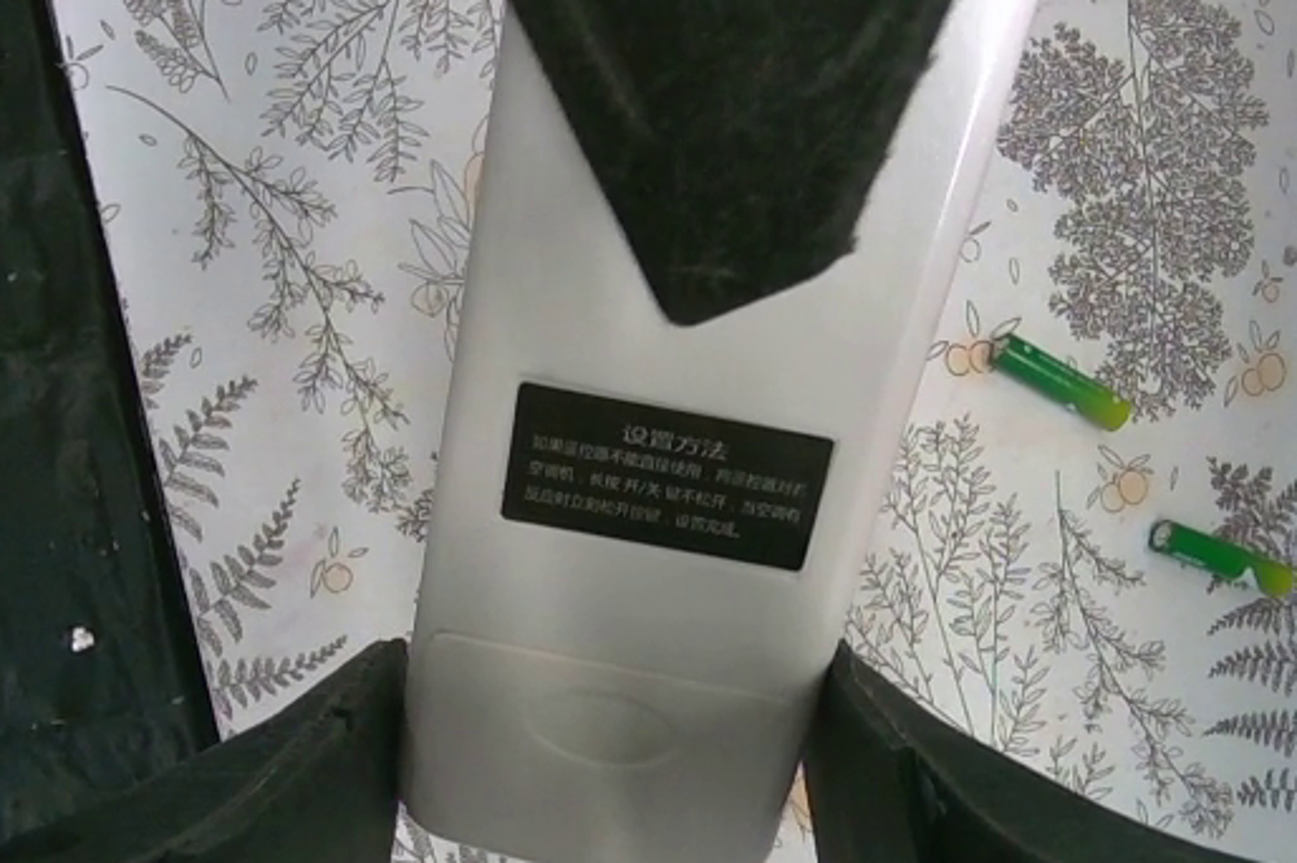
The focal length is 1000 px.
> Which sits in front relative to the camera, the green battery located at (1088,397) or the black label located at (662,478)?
black label
